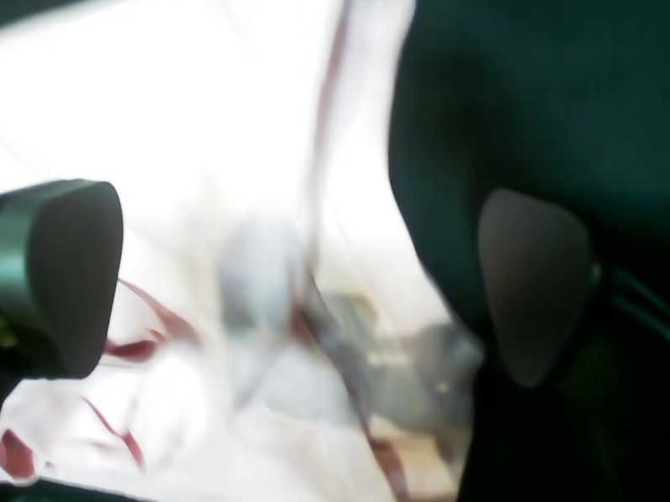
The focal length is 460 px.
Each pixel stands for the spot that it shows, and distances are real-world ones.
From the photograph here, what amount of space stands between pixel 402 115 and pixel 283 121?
3.9 centimetres

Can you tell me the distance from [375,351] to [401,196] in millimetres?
56

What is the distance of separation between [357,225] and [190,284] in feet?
0.23

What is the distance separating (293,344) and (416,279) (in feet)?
0.17

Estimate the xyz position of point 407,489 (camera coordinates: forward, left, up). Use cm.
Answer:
(17.3, -2.7, -8.9)

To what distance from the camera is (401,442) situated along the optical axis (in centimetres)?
17.0

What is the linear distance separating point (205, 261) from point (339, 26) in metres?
0.10

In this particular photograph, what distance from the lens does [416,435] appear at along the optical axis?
0.554 feet

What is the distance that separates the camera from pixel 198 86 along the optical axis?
16.2 cm

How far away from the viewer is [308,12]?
146 mm

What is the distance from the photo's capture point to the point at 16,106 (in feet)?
0.63

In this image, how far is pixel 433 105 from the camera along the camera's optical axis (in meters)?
0.15

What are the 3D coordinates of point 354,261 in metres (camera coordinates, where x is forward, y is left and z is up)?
(0.162, -0.006, -0.003)

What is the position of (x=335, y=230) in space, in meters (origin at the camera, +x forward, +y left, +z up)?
(0.161, 0.000, 0.007)

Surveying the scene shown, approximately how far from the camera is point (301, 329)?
16.9 cm

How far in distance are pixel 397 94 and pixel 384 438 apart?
121 millimetres

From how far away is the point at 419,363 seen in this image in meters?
0.17

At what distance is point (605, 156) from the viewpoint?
0.14 meters
